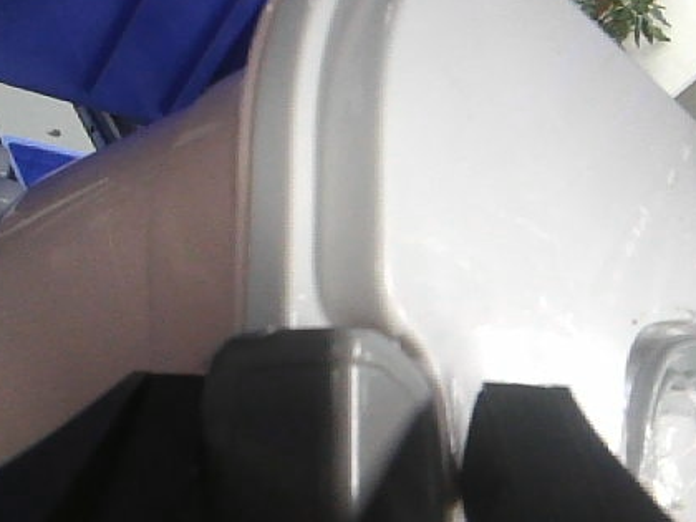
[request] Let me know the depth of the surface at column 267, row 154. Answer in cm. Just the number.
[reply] 12.4
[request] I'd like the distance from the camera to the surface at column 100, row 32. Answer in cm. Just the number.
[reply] 56.1
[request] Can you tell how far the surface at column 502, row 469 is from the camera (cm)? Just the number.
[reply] 9.3
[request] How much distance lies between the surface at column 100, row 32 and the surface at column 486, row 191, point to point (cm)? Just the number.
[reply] 48.5
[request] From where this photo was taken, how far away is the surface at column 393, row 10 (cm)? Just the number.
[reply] 13.2
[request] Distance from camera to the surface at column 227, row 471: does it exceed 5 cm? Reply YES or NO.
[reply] YES
